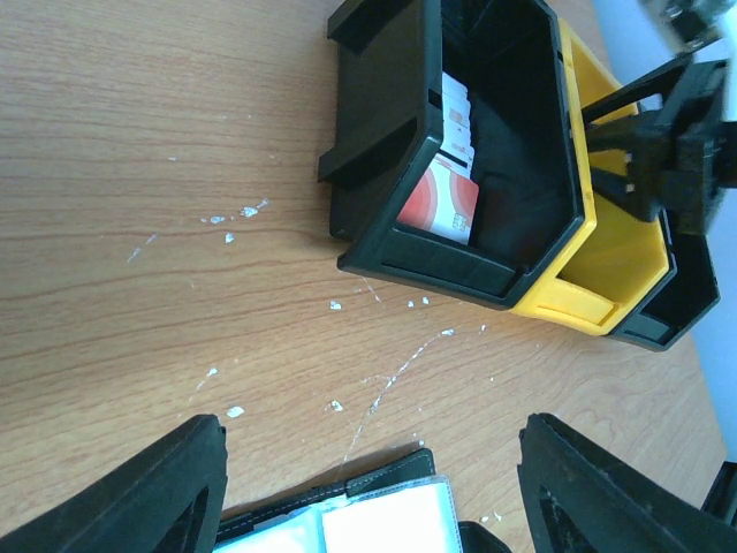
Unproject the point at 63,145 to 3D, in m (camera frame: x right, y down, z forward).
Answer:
(-0.106, -0.047, 0.158)

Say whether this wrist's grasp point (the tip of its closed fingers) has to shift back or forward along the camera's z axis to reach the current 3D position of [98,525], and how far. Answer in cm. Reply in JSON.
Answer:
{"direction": "back", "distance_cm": 3.9}

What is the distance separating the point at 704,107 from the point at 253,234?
23.9 centimetres

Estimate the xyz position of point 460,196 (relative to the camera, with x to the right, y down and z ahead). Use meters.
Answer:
(0.056, -0.048, 0.265)

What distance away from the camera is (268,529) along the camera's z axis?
0.17 m

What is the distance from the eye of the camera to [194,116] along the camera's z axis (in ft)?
0.63

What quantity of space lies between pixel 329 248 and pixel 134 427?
115 mm

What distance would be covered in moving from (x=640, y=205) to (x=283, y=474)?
0.25m

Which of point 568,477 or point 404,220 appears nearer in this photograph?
point 568,477

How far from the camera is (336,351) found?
0.700ft

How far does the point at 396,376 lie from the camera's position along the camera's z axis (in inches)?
9.20

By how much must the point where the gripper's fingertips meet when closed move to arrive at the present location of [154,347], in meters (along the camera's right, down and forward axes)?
(-0.077, -0.010, 0.068)

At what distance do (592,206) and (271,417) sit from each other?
0.636ft

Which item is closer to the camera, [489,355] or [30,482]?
[30,482]

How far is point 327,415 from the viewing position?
0.20 meters

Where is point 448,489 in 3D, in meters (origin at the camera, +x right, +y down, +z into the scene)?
(0.038, 0.095, 0.203)

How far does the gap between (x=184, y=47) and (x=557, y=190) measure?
196mm

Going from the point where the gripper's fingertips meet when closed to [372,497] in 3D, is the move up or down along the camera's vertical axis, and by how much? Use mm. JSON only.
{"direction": "down", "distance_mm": 60}

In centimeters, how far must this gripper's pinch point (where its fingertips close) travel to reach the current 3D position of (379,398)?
13.1

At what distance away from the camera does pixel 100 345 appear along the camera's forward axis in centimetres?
15.2

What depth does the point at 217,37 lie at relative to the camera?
208 millimetres

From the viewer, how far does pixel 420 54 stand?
180 millimetres

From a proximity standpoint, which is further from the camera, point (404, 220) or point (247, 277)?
point (404, 220)

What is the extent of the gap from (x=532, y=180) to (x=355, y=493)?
0.19 meters

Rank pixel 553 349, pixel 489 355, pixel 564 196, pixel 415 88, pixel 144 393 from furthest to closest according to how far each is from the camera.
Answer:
pixel 553 349 > pixel 489 355 > pixel 564 196 > pixel 415 88 > pixel 144 393

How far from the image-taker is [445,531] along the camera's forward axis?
0.649 feet

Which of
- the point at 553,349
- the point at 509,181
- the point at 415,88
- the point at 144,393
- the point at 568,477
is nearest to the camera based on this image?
the point at 568,477
